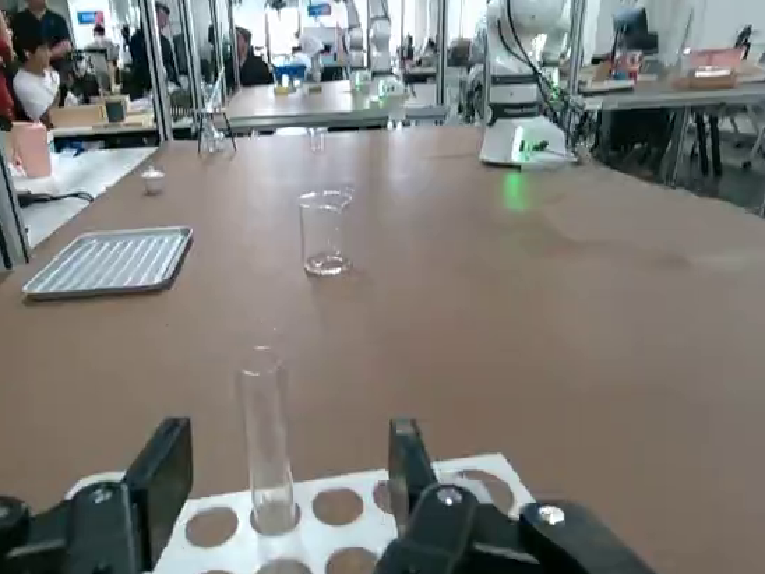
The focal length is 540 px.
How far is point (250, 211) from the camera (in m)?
1.05
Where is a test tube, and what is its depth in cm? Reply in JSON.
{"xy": [260, 379], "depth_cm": 20.5}
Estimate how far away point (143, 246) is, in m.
0.88
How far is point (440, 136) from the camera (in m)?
1.76
